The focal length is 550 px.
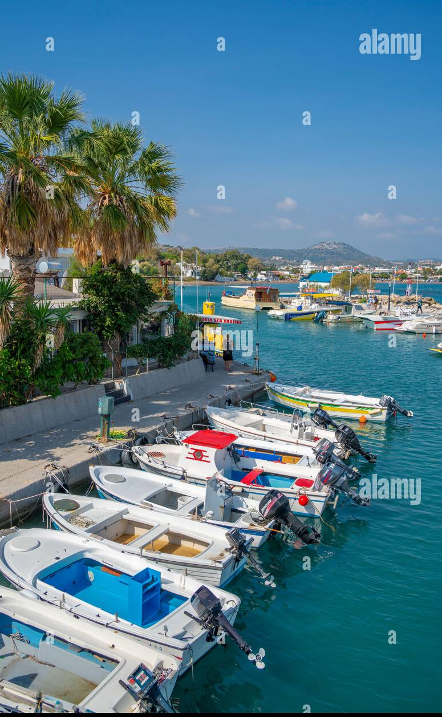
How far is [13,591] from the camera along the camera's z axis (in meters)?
9.89

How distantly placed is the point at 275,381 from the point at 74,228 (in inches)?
627

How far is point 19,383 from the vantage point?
744 inches

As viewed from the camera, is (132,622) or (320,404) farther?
(320,404)

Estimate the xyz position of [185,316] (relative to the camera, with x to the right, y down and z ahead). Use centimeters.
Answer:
(-218, -256, 3402)

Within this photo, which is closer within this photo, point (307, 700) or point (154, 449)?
point (307, 700)

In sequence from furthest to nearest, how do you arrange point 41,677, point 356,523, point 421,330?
point 421,330
point 356,523
point 41,677

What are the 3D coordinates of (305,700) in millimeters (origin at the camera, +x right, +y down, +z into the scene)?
(1461, 5884, 9373)

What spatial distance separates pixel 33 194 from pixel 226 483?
11394mm

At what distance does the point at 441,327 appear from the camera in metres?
68.9

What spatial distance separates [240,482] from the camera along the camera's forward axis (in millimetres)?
16686

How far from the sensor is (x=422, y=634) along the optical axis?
11347 millimetres

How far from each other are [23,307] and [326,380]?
23.4 metres

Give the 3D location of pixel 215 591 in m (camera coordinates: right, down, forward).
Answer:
(-0.10, 4.53, 10.66)

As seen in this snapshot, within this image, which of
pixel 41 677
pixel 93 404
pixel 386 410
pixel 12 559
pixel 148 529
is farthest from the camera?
pixel 386 410

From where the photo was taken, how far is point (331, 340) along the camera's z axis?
208 feet

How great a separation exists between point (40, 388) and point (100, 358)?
10.4 feet

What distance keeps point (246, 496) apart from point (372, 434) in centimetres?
1081

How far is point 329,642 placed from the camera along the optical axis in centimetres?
1098

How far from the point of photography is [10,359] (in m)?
18.0

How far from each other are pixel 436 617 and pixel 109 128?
71.9 ft

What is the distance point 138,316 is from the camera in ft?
81.4

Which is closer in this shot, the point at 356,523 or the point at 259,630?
the point at 259,630
